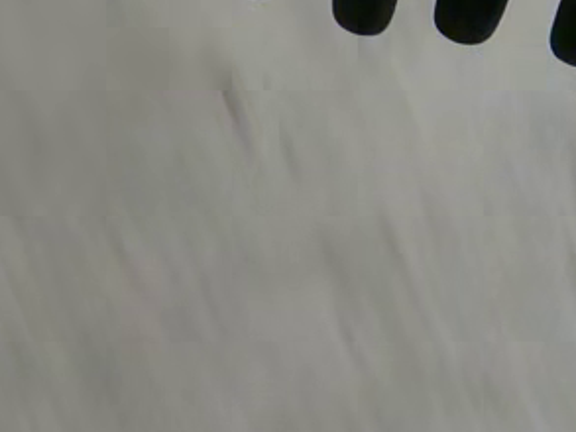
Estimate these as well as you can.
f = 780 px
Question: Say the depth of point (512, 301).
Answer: Around 66.2 cm

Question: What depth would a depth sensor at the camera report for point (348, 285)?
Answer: Around 61.5 cm

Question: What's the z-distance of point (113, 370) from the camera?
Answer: Around 54.8 cm

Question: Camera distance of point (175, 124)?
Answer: Around 58.6 cm

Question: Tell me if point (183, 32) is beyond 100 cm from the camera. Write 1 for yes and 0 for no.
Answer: 0

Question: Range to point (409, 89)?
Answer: Around 65.3 cm

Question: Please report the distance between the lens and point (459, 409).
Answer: Around 63.4 cm

